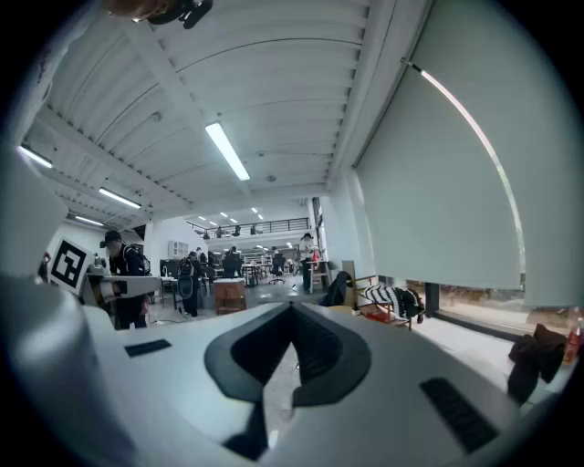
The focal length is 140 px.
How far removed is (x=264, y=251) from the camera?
475.0 cm

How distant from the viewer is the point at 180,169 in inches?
77.42

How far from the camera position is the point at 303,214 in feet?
16.843

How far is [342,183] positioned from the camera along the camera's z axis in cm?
231.3

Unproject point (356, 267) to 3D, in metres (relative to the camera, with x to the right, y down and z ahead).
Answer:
(0.989, 0.541, 2.112)

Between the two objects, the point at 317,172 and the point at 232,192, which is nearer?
the point at 317,172

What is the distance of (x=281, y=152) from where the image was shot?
6.998 ft

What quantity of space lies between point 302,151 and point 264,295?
3318mm

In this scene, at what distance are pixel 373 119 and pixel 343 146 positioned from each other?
631 mm

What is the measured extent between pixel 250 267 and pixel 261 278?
61.1cm

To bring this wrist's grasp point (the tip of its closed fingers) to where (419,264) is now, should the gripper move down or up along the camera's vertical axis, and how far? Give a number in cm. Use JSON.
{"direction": "down", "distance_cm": 22.1}

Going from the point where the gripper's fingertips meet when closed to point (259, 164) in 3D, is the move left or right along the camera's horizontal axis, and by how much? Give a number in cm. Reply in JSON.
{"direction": "left", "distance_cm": 66.3}

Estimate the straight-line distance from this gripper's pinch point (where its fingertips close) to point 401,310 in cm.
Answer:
122.4

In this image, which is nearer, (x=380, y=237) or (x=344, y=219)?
(x=380, y=237)

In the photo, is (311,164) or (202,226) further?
(202,226)

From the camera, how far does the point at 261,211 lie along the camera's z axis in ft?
15.958

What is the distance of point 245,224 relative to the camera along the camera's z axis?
5.110 meters

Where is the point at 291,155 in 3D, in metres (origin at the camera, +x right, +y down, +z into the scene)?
(-0.074, -1.392, 2.222)

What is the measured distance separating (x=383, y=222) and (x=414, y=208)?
0.545 metres

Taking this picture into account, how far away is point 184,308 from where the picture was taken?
2.341m

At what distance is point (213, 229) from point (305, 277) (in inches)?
158.14

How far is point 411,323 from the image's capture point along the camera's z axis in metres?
0.832

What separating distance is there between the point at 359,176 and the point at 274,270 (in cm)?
371.5

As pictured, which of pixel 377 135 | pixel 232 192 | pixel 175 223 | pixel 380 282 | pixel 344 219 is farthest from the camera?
pixel 175 223

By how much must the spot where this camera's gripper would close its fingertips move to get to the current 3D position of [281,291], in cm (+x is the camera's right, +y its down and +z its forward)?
(-37.9, 148.9, 345.7)

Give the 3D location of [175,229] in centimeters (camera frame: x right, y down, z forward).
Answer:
(-452.8, -19.9, 422.7)

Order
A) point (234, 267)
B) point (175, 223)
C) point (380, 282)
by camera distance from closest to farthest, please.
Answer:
1. point (380, 282)
2. point (234, 267)
3. point (175, 223)
